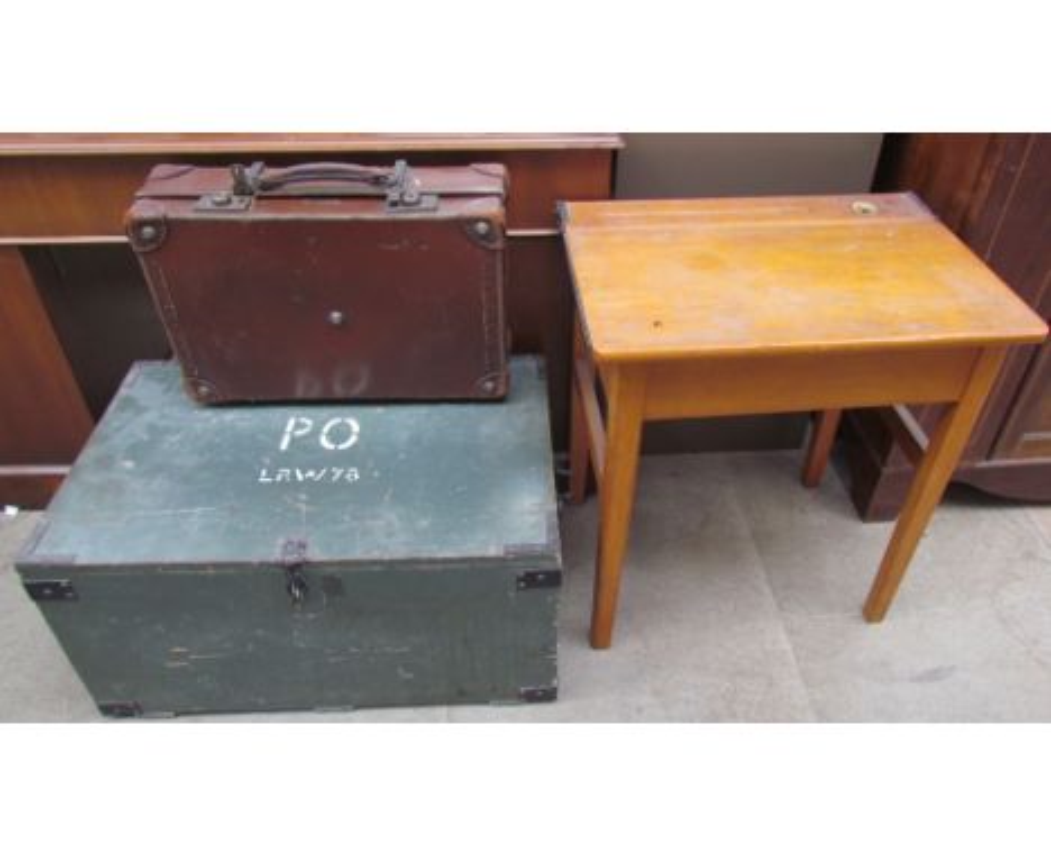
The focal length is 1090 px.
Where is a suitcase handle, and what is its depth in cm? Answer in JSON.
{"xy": [317, 174], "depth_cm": 138.6}
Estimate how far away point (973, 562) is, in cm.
175.8
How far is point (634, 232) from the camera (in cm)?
146.0
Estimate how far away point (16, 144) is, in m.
1.460
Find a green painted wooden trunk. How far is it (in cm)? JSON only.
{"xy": [304, 551], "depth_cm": 134.5}
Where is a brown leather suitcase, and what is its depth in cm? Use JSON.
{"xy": [328, 279], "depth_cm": 142.7}
